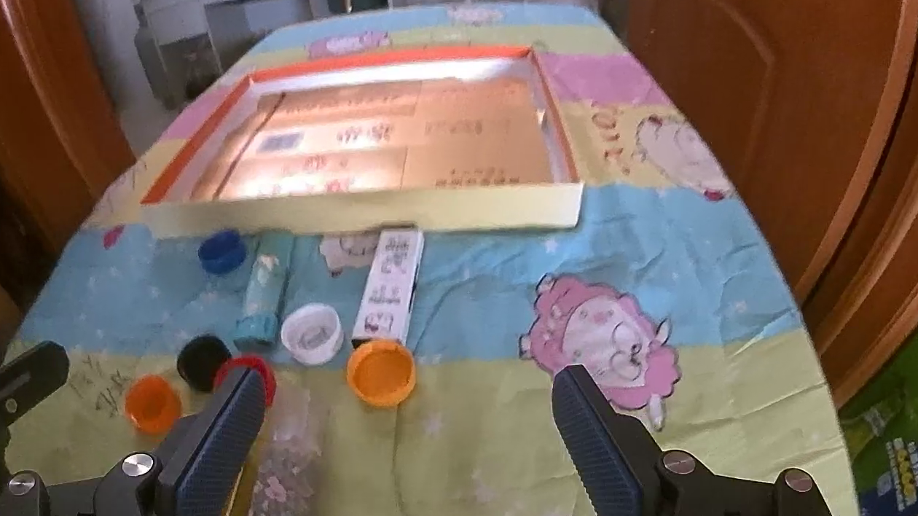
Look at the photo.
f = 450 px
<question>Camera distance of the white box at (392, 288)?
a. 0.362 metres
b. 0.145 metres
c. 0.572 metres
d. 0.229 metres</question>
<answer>d.</answer>
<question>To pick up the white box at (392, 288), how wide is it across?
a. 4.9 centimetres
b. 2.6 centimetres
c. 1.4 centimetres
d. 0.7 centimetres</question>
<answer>b.</answer>
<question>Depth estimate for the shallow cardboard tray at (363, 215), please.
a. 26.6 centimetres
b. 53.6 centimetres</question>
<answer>a.</answer>
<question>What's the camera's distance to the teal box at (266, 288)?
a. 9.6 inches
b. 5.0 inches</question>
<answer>a.</answer>
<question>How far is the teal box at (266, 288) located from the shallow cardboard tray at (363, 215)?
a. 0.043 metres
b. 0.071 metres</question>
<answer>b.</answer>
